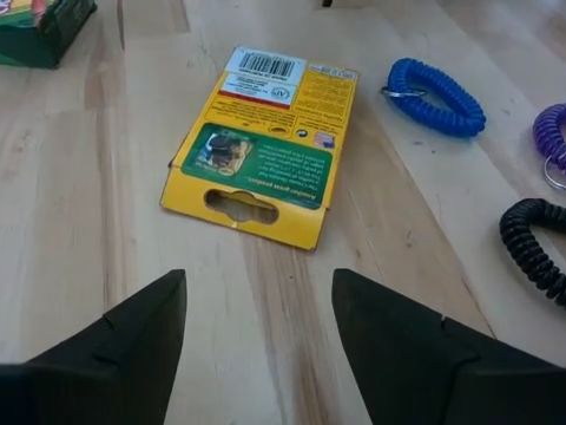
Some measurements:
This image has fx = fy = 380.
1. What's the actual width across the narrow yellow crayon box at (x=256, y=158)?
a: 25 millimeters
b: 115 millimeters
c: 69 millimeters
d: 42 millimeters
c
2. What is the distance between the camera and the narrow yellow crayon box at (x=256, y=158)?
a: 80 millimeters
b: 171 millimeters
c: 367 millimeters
b
